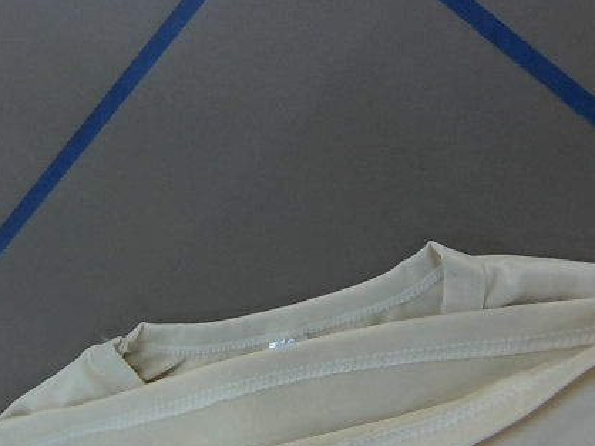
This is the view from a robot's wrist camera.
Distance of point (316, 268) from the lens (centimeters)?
Estimated at 32.8 cm.
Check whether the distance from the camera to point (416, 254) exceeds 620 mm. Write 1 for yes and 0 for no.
0
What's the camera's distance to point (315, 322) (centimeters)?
I'd estimate 32.2 cm.
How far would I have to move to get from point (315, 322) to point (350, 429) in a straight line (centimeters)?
The distance is about 5.1 cm.
